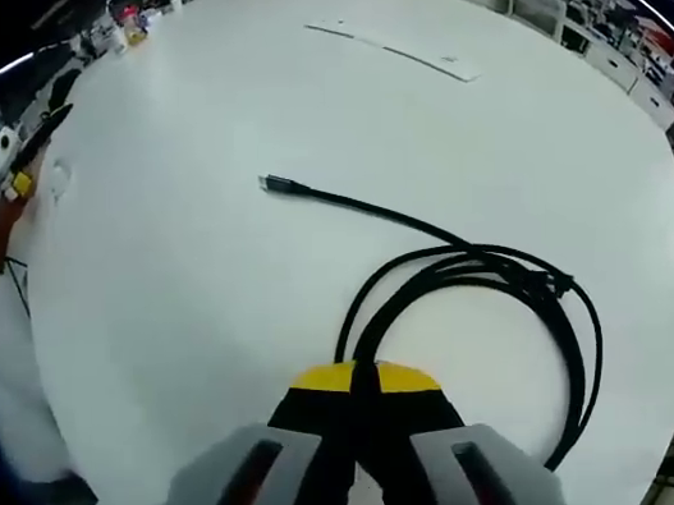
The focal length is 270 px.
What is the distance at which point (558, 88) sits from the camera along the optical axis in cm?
25.7

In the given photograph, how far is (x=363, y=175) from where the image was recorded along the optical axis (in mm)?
182

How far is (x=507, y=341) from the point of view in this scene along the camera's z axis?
12.8 cm

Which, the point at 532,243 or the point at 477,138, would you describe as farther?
the point at 477,138

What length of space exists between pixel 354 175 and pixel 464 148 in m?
0.097

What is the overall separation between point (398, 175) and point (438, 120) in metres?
0.082

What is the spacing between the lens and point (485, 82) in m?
0.243

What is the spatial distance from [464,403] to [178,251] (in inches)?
7.94

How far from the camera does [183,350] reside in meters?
0.137

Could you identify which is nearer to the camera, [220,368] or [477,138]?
[220,368]

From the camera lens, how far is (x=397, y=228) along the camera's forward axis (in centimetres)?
16.3

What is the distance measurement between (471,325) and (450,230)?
0.201ft

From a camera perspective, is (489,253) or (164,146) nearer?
(489,253)

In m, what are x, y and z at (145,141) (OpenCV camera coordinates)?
(-0.219, -0.121, 0.227)

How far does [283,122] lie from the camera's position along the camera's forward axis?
8.40 inches

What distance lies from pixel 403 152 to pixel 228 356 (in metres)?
0.182

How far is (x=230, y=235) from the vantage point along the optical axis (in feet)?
0.551

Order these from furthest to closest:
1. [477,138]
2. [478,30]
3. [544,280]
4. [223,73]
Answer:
[478,30] > [223,73] > [477,138] > [544,280]

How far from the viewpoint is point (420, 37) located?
0.302 metres

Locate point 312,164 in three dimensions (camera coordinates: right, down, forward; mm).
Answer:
(-18, -64, 189)

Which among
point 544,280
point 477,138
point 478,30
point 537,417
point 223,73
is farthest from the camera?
point 478,30

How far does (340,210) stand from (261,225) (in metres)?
0.052

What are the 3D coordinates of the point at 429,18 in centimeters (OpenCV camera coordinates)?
(16.8, -46.7, 36.2)
